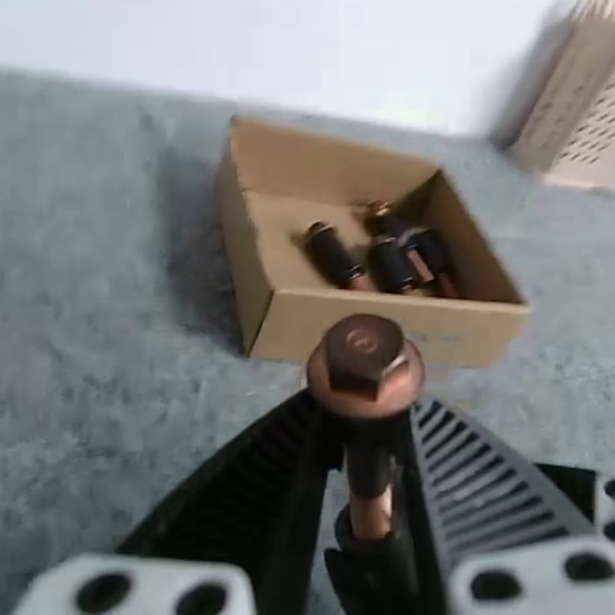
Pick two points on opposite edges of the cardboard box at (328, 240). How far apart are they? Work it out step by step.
Actual size ~ 16.4 cm
Endpoints: (225, 238), (487, 244)
Apparent size = sqrt((487 - 225)**2 + (244 - 238)**2) = 262 px
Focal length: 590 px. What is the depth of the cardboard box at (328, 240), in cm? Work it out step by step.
Distance from the camera = focal length * actual size / apparent size = 590 * 16.4 / 262 = 36.9 cm
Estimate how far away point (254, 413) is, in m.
0.272
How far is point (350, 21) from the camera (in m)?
0.492
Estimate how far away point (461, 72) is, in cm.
58.2
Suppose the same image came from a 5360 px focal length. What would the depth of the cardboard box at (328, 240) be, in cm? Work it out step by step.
Distance from the camera = focal length * actual size / apparent size = 5360 * 16.4 / 262 = 335.5 cm
